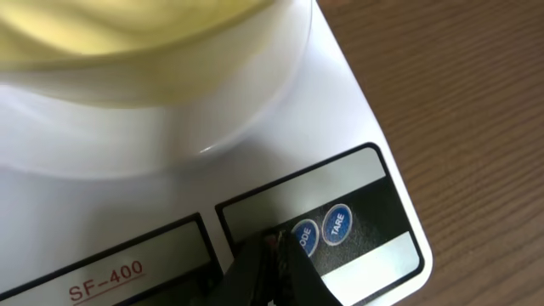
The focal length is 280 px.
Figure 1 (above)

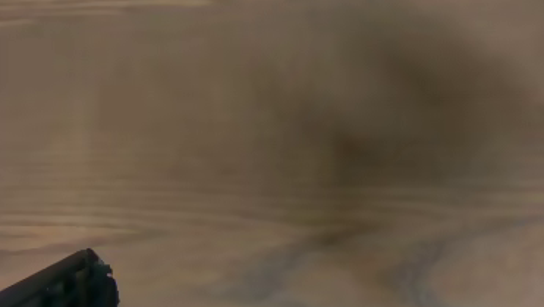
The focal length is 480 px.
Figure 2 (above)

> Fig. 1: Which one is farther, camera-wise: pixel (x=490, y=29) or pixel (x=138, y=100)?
pixel (x=490, y=29)
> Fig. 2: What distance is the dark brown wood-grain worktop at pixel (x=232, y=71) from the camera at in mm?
365
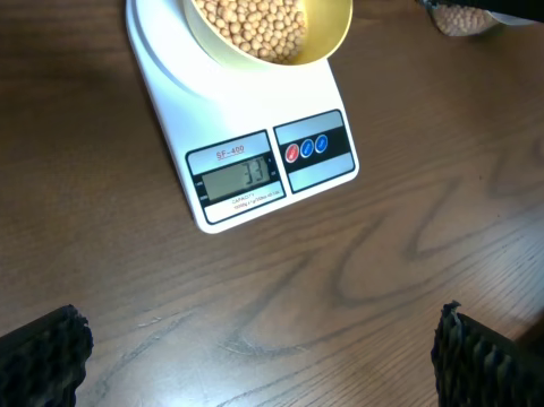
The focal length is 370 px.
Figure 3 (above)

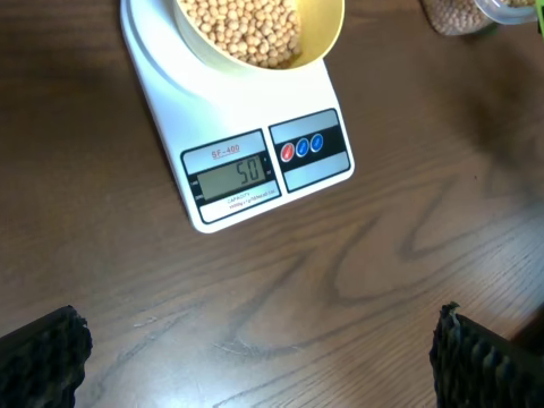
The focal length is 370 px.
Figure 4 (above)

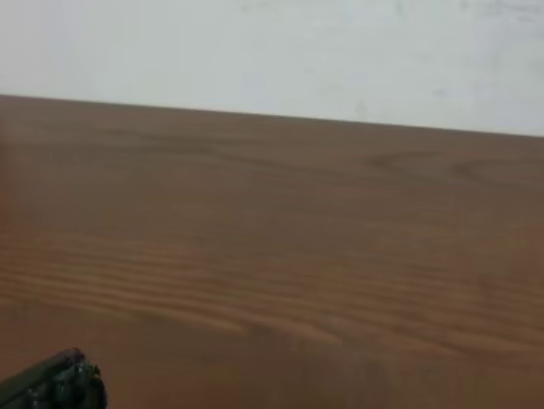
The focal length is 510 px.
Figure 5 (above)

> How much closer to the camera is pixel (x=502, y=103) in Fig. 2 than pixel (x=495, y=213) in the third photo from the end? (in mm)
111
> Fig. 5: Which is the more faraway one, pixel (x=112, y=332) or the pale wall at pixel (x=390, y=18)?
pale wall at pixel (x=390, y=18)
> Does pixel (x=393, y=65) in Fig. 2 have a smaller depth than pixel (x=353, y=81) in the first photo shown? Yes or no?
no
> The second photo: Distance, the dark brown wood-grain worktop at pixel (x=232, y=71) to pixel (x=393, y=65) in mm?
121
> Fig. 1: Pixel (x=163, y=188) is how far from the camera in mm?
95
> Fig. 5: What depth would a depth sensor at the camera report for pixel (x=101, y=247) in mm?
418
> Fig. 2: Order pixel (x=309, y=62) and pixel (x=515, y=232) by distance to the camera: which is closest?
pixel (x=515, y=232)
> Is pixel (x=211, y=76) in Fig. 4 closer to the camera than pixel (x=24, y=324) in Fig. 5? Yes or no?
yes
